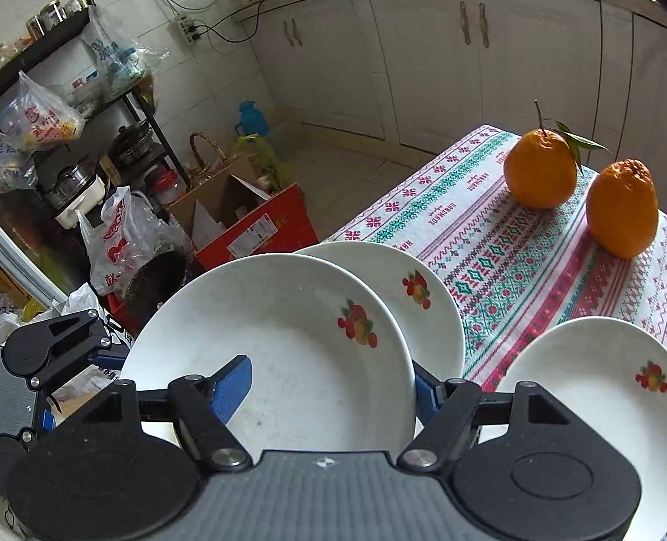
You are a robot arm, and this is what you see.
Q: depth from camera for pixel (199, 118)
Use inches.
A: About 56 inches from the camera.
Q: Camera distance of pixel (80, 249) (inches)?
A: 41 inches from the camera.
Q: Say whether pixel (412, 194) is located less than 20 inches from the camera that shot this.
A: Yes.
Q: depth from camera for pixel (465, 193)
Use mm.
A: 322 millimeters.
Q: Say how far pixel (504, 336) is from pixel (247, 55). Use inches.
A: 71 inches or so.
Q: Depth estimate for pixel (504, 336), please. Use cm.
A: Roughly 22 centimeters from the viewpoint.
